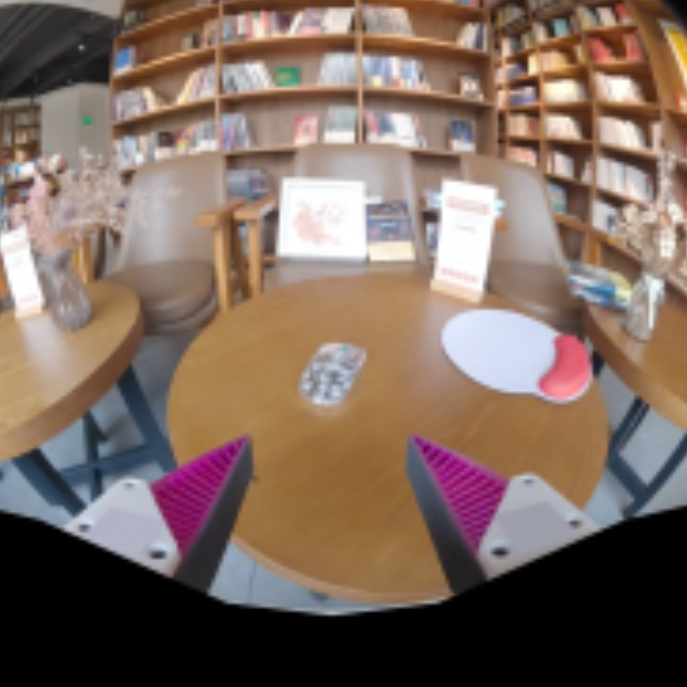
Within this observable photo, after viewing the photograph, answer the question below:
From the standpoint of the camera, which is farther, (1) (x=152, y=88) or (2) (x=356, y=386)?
(1) (x=152, y=88)

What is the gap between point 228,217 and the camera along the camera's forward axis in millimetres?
850

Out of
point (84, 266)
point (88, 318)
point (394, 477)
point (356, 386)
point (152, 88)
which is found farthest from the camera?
point (152, 88)

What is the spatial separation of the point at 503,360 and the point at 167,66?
8.182 feet

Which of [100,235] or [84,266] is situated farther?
[100,235]

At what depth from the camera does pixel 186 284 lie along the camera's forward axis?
2.968ft

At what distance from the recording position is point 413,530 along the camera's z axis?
240 mm

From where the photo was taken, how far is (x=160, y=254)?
110.6cm

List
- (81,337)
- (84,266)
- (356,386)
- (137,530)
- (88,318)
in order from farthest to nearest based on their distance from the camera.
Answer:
(84,266)
(88,318)
(81,337)
(356,386)
(137,530)

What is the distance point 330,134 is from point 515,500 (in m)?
2.085

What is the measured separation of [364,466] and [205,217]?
2.521ft

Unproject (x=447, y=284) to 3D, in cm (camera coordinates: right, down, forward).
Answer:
(20.8, -11.4, 63.0)

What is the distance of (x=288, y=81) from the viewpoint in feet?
5.304

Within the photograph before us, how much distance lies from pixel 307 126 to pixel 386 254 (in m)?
1.423

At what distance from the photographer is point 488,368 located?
0.426 metres

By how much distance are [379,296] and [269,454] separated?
0.391 meters

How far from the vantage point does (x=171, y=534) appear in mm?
74

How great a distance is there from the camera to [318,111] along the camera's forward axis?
182.3 centimetres

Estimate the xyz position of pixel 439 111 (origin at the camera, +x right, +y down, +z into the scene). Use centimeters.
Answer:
(69.7, -160.2, 182.0)

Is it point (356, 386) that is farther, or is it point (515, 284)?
point (515, 284)

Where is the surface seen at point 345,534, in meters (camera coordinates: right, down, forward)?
(0.003, 0.157, 0.238)

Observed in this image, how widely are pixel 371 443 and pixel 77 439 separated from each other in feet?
3.526

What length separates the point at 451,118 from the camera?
6.076 ft
